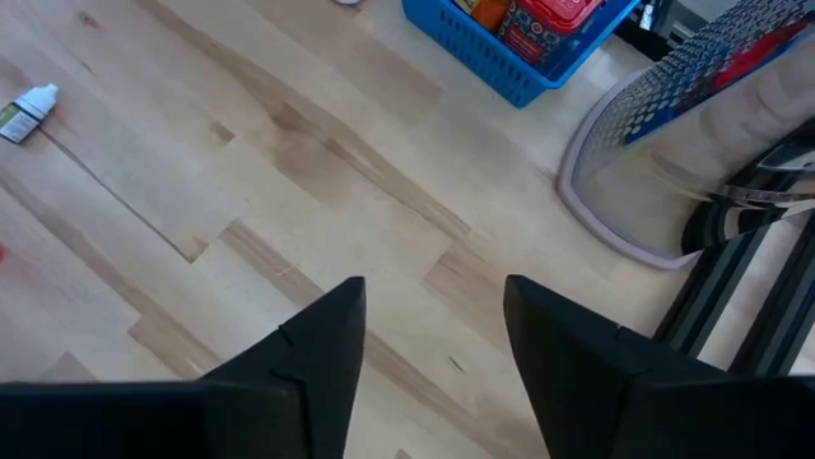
[INFO] end effector centering move for the small bottle at (23, 114): 27 cm left, then 3 cm up
